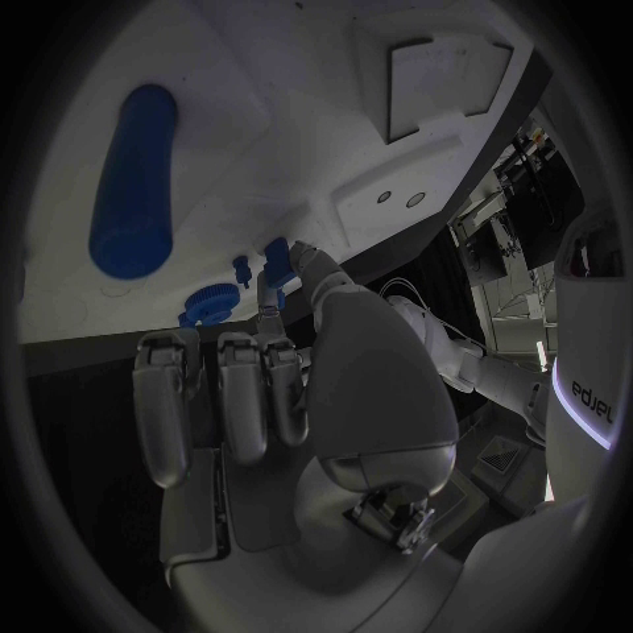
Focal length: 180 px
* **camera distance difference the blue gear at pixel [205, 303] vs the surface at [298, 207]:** 0.042 m
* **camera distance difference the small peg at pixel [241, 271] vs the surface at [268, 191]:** 0.049 m
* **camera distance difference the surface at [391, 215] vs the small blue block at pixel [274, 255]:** 0.037 m
